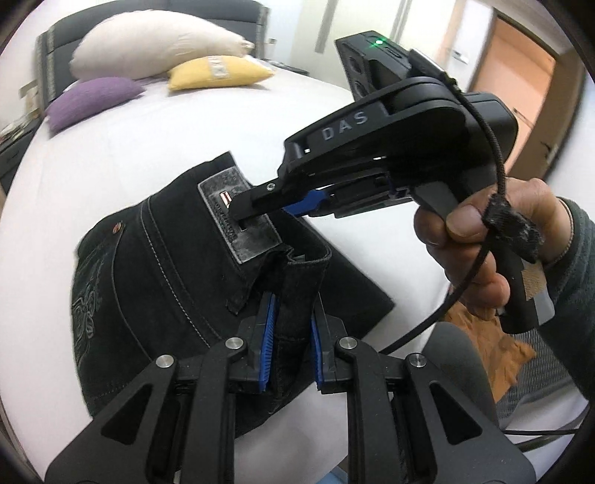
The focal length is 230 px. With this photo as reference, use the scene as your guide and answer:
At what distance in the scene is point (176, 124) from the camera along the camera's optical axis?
45.7cm

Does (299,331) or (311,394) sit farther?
(311,394)

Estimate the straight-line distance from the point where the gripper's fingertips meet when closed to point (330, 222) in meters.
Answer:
0.205

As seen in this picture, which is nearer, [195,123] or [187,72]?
[195,123]

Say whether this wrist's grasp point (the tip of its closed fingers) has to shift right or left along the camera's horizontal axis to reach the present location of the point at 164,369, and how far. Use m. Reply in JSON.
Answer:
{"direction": "left", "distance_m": 0.042}

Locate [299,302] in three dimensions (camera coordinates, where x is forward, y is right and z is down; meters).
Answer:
(0.098, 0.002, 0.025)

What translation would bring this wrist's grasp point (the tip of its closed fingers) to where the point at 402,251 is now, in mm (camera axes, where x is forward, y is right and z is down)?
(188, 162, -27)

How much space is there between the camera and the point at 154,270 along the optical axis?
0.465ft

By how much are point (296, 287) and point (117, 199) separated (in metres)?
0.322

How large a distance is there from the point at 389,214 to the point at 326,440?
35.1cm

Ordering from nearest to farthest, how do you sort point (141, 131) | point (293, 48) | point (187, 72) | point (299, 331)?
point (299, 331) → point (141, 131) → point (187, 72) → point (293, 48)

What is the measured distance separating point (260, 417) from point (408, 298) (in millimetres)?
226

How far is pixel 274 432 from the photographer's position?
0.452 ft

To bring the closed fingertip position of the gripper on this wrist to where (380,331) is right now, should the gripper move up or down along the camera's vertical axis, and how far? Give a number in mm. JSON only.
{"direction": "down", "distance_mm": 58}

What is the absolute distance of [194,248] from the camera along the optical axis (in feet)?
0.465

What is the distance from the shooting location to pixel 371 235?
0.325 m

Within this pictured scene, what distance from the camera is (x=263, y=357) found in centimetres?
7.2

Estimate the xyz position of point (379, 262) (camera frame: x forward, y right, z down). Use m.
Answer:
(0.291, 0.114, 0.023)

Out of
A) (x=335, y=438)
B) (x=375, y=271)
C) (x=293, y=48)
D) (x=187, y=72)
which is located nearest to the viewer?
(x=335, y=438)

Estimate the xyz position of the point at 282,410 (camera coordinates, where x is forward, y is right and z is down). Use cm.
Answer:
(15.2, -1.0, 13.5)

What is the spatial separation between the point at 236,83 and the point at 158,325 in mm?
1043

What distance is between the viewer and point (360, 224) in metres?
0.335

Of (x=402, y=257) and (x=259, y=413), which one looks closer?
(x=259, y=413)

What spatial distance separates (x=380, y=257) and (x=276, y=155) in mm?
276

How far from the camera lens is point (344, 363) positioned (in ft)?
0.229

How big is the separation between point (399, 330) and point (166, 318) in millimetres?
232

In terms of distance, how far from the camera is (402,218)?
379mm
